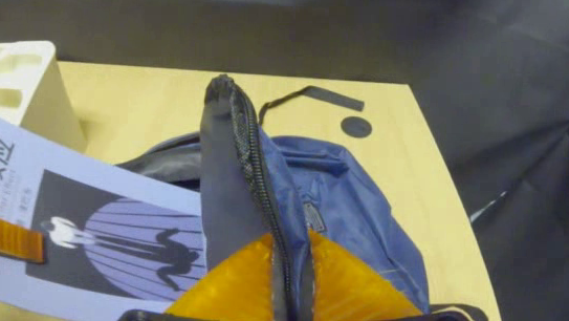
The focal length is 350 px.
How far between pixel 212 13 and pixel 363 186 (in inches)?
16.73

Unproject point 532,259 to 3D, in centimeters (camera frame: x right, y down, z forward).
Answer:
(62.4, 31.6, 68.1)

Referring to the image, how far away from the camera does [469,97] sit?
24.78 inches

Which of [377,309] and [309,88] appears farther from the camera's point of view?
[309,88]

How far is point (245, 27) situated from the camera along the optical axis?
1.906 feet

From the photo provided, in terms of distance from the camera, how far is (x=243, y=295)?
10.2cm

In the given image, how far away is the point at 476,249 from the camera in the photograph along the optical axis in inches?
16.54

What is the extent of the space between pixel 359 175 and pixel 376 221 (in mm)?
87

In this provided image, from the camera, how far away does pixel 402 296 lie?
0.098 m

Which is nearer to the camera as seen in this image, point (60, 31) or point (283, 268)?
point (283, 268)

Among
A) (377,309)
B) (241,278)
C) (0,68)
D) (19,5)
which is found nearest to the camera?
(377,309)

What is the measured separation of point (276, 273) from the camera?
0.116 m

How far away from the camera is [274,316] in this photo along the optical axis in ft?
0.301

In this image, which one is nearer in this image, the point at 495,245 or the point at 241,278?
the point at 241,278

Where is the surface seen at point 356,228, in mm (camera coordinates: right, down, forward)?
(85, 92, 397)

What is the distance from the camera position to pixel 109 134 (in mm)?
556

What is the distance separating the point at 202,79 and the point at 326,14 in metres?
0.292

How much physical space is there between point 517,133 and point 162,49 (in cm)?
80.2

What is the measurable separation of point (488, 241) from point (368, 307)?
37.86 inches

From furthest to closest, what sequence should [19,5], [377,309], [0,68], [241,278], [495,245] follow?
[495,245], [19,5], [0,68], [241,278], [377,309]

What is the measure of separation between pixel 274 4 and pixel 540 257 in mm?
896

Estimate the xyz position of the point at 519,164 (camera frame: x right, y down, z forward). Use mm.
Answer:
(572, 31, 707)

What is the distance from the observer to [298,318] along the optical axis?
0.092 m
